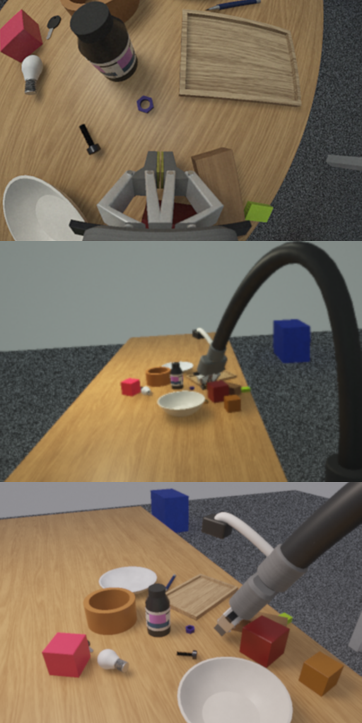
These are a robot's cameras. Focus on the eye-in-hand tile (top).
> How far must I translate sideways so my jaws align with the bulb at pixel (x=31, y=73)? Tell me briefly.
0.158m to the left, roughly.
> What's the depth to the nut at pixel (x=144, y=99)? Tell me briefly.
Its depth is about 0.181m.
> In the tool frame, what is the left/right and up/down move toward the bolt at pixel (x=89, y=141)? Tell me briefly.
0.074m to the left and 0.008m up.
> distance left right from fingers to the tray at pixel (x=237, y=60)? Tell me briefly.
I'd say 0.090m to the right.
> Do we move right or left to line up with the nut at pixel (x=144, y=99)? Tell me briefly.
Confirmed: left.
